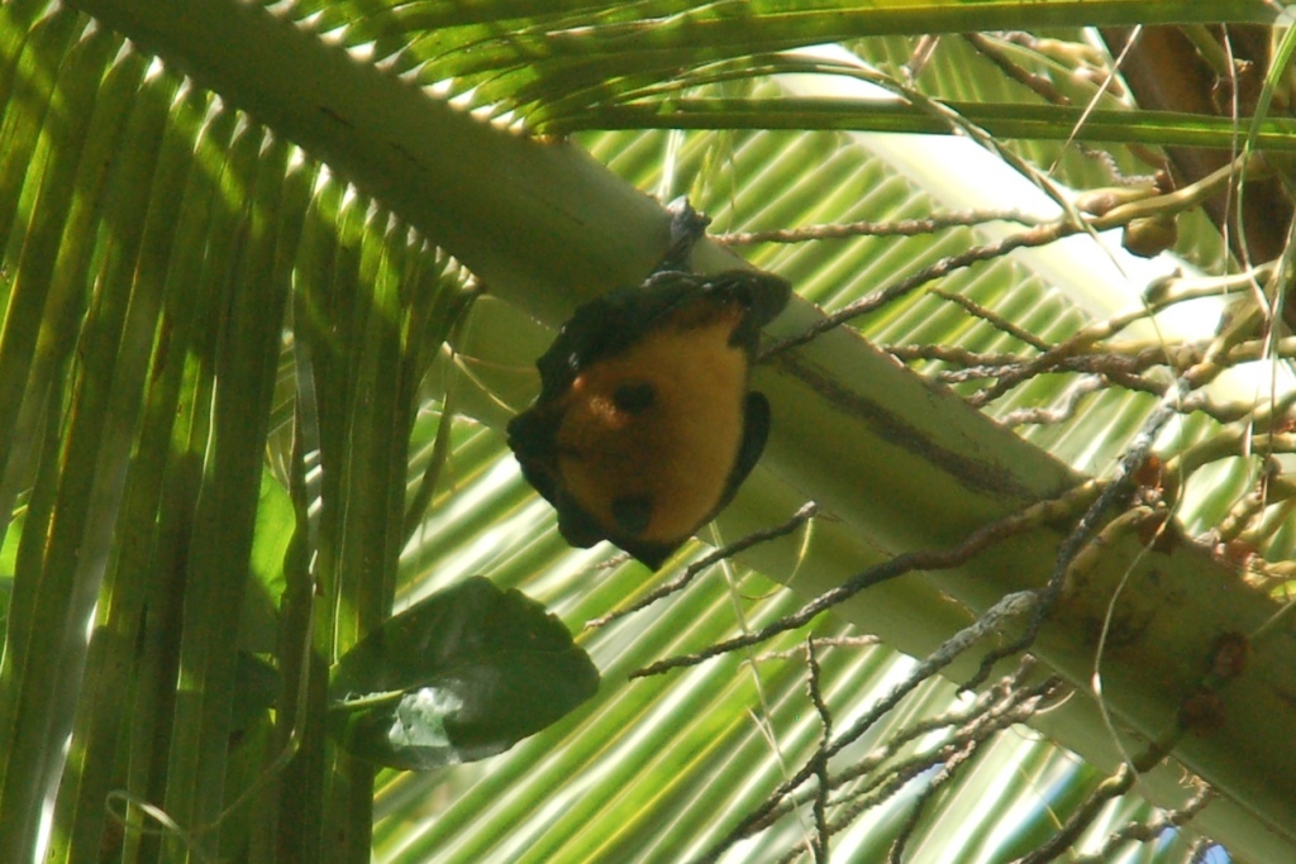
Operator: What's the range from the camera to the fruit bat located at (651, 407) (m)?
Robot: 1.26 metres
Operator: Report the depth value at the spot at pixel (1154, 711). (in m)
Robot: 1.39 metres
Operator: From this vantage point, how far off is the spot at pixel (358, 109) (m)?
Robot: 1.27 metres
Operator: If I'm looking through this camera, how far away is the spot at pixel (90, 401) (m)?
Robot: 1.22 metres
Operator: If I'm looking through this camera, how far away is the spot at pixel (356, 247) (m)?
Robot: 1.32 metres
Operator: How far apart are the spot at pixel (358, 109) and the fruit bat located at (651, 407) in real space, point to point (m)?
Robot: 0.24 metres
